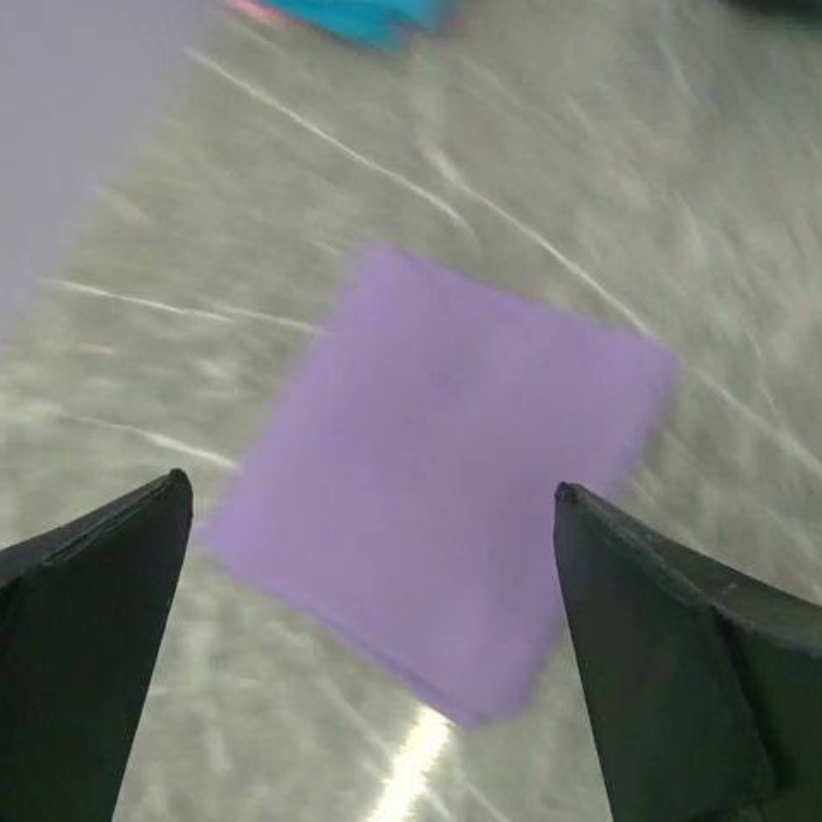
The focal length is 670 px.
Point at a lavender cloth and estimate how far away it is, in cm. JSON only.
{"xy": [386, 509], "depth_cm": 42.9}
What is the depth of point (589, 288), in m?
0.45
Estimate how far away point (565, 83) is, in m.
0.51
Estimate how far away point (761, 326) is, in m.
0.41
